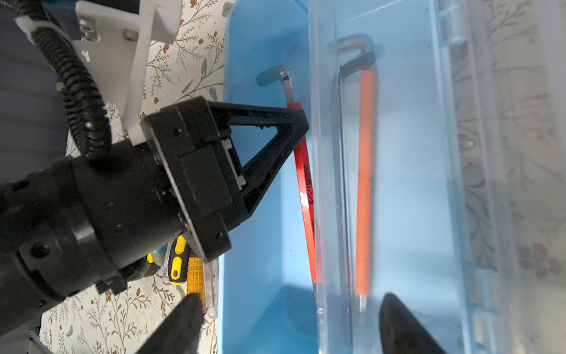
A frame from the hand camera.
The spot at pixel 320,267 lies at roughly 137 mm from the camera.
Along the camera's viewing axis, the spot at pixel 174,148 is 123 mm out.
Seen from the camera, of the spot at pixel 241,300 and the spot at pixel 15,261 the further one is the spot at pixel 241,300.
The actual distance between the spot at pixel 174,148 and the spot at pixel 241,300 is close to 137 mm.
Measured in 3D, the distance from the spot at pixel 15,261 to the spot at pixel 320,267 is 122 mm.
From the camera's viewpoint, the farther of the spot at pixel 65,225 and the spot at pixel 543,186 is the spot at pixel 543,186.
